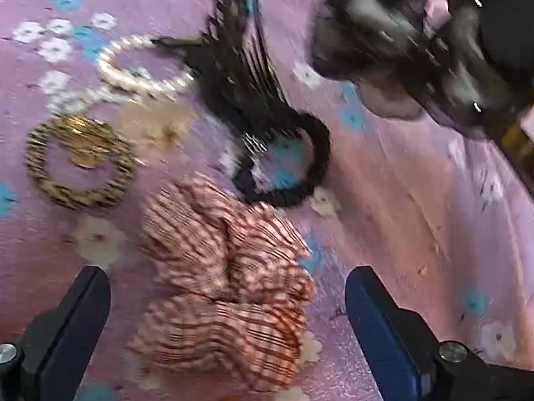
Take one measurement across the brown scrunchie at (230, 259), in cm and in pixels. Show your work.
True size ≈ 6.8 cm
Edges: (156, 267), (309, 299)
Size in pixels = √((309 - 156)² + (299 - 267)²) = 156 px
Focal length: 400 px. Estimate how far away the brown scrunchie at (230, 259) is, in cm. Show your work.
Depth = focal length · true size / size in pixels = 400 · 6.8 / 156 = 17.4 cm
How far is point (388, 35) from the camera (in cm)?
10.7
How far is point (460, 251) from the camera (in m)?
0.222
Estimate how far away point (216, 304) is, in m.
0.152
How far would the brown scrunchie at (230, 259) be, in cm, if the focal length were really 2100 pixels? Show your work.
Depth = focal length · true size / size in pixels = 2100 · 6.8 / 156 = 91.5 cm
